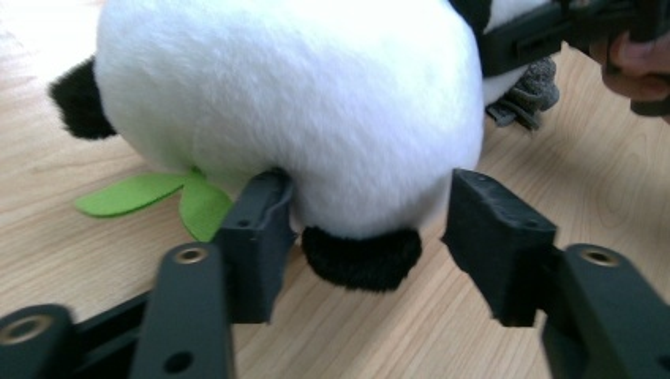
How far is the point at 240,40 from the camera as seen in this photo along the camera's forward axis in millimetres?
96

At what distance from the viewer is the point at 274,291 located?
8.1 cm

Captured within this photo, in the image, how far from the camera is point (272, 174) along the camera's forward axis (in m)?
0.094

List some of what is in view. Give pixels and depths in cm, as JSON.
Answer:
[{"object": "black ear", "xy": [361, 256], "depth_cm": 10.8}, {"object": "green felt leaf", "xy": [150, 193], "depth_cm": 15.3}]

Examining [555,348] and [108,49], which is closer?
[555,348]

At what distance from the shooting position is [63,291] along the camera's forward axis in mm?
125

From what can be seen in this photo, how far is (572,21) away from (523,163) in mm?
120

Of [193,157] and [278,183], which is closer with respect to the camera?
[278,183]

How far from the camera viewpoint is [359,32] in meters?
0.097

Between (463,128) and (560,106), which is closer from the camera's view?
(463,128)

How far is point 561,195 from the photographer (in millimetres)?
243

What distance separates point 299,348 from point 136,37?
12.4 centimetres

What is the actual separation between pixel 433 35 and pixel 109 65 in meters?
0.103

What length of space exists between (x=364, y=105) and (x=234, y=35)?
0.042m

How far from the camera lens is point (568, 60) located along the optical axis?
395 mm

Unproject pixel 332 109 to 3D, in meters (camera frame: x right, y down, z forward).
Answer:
(0.000, -0.022, 0.096)

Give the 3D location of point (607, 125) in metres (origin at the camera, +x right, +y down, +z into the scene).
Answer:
(0.264, -0.061, 0.326)

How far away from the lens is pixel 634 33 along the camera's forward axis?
147 millimetres
